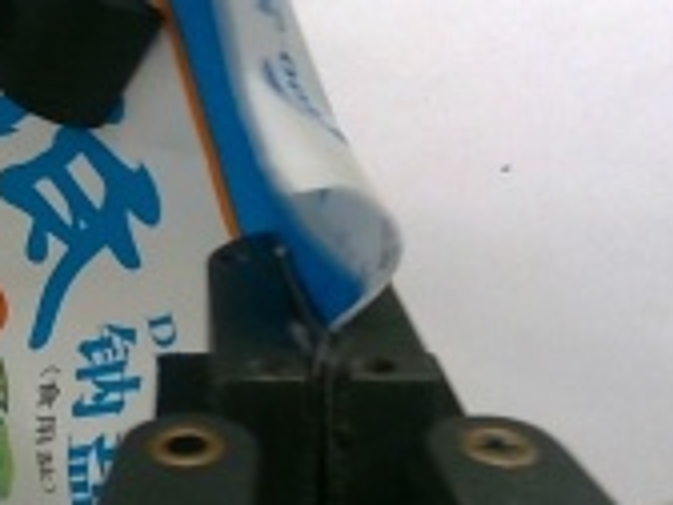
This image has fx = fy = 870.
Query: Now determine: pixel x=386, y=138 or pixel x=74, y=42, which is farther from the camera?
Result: pixel x=386, y=138
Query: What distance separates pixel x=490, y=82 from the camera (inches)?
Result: 16.0
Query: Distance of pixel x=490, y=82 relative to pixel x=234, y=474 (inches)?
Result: 14.2
